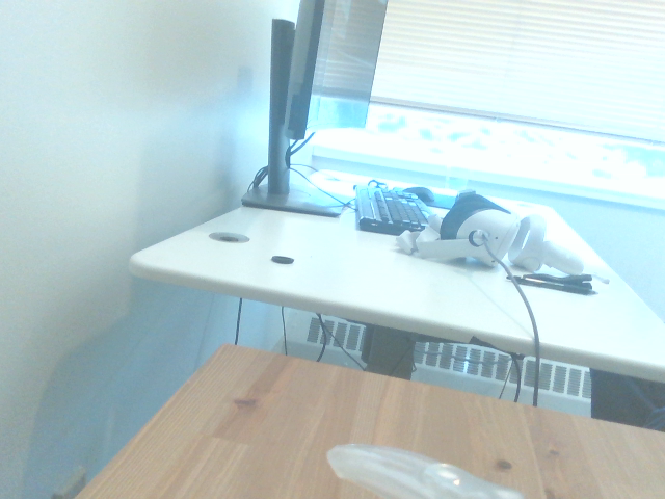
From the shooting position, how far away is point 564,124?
2086 millimetres

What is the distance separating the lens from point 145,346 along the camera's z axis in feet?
3.95

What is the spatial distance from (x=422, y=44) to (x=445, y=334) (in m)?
1.54

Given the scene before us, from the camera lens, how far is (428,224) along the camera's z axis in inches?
48.29

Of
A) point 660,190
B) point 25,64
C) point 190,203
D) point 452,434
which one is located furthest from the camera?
point 660,190

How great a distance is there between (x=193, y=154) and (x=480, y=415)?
2.866 ft

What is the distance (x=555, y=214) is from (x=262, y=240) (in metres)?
1.09

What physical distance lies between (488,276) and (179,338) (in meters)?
0.68

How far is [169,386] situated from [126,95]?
0.65 m

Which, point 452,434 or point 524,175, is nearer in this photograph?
point 452,434

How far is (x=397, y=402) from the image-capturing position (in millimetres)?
614

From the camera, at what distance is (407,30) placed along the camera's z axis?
210.1 centimetres

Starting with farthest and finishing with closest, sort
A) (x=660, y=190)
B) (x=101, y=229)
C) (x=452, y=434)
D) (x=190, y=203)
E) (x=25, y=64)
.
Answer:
(x=660, y=190), (x=190, y=203), (x=101, y=229), (x=25, y=64), (x=452, y=434)

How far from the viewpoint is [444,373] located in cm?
230.9

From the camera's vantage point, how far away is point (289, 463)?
0.49 meters

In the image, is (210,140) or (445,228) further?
(210,140)

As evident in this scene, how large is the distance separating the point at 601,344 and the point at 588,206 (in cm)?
153.6

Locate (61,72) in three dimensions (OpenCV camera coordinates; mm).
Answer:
(-343, -238, 814)

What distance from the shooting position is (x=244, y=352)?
0.68 meters

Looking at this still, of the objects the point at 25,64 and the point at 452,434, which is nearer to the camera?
the point at 452,434

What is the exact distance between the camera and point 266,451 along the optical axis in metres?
0.50

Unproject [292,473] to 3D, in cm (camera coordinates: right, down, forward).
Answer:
(-2.8, 16.4, 47.7)

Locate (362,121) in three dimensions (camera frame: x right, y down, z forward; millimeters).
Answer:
(91, -376, 1734)
